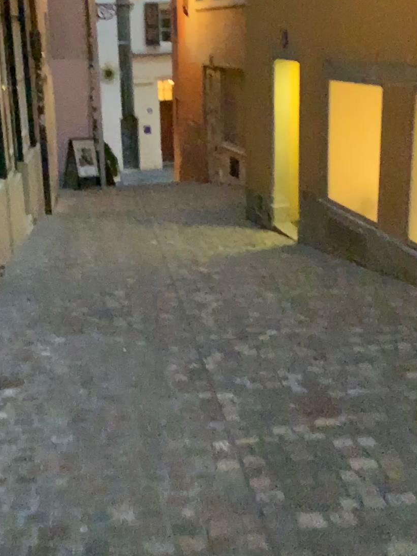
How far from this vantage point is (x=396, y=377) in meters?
4.07

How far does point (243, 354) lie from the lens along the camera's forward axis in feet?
14.6

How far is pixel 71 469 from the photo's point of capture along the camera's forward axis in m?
3.02

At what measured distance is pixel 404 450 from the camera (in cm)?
325

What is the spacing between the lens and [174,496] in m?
2.79

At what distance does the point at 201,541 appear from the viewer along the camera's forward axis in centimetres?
249

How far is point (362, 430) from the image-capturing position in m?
3.45

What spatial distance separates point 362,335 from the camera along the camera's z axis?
15.4 feet

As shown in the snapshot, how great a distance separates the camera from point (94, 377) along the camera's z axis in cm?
408
